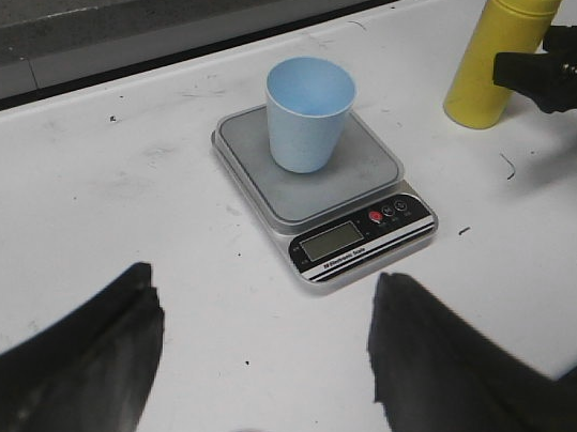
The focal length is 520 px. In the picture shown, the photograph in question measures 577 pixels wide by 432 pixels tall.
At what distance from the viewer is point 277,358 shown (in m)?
0.409

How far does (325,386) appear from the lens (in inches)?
15.75

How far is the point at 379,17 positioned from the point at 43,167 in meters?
0.473

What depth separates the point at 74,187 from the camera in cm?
48.9

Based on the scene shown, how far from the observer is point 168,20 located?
559 millimetres

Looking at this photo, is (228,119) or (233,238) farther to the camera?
(228,119)

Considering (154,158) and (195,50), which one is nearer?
(154,158)

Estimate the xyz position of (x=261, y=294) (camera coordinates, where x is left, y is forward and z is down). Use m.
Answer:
(0.022, 0.440, 0.065)

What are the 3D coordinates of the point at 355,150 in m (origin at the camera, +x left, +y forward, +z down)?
(-0.064, 0.500, -0.063)

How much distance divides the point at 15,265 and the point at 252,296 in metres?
0.197

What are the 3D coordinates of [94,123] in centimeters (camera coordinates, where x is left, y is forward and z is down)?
(20.2, 54.0, -9.6)

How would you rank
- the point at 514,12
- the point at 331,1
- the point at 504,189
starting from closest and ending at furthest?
1. the point at 514,12
2. the point at 504,189
3. the point at 331,1

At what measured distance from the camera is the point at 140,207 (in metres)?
0.482

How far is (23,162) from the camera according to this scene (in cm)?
50.1

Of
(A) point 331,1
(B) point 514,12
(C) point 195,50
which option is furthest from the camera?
(A) point 331,1

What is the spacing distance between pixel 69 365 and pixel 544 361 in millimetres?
432

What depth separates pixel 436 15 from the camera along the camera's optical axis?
723 mm

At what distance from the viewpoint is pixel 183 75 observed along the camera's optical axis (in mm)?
600

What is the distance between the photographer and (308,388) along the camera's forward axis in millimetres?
398

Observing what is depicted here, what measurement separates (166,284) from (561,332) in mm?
326

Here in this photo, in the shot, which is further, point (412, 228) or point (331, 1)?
point (331, 1)

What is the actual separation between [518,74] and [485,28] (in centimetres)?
7.6

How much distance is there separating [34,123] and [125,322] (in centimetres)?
50.7
